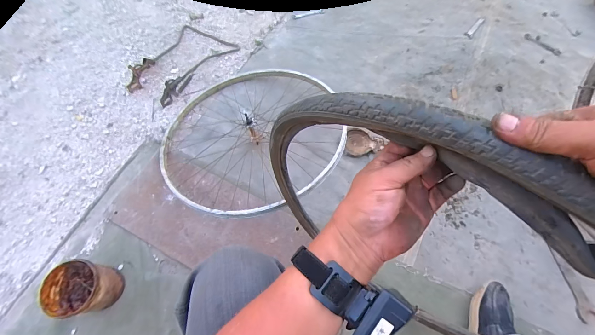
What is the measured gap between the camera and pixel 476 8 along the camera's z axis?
1.232m

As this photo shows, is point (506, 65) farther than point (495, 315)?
Yes

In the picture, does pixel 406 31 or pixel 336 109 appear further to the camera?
pixel 406 31

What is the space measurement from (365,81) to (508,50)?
62.4 cm

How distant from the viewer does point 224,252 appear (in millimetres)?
346

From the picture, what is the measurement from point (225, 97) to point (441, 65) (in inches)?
32.95

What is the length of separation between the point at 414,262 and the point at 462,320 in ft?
0.574

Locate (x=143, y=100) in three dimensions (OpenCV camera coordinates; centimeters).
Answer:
(-55.0, -24.0, 99.2)

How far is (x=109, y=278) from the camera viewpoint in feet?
2.259

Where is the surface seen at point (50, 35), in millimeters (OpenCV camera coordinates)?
(-909, -485, 1024)

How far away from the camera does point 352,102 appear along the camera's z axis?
0.292 m

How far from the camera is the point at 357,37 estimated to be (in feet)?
3.789

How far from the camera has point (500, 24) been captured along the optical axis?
3.948 feet

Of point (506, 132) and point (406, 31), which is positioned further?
point (406, 31)

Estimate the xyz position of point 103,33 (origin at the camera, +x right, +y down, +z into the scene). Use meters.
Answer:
(-0.736, -0.508, 1.055)

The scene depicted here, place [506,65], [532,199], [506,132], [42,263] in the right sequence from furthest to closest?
[506,65] → [42,263] → [532,199] → [506,132]

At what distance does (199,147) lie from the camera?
37.37 inches

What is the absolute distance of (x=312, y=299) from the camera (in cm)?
25.3

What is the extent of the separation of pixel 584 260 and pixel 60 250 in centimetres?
109.4

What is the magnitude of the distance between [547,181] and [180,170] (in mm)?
835

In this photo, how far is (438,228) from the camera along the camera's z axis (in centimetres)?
84.3

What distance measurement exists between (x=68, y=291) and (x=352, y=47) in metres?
1.201

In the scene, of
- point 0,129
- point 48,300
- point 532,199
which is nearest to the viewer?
point 532,199
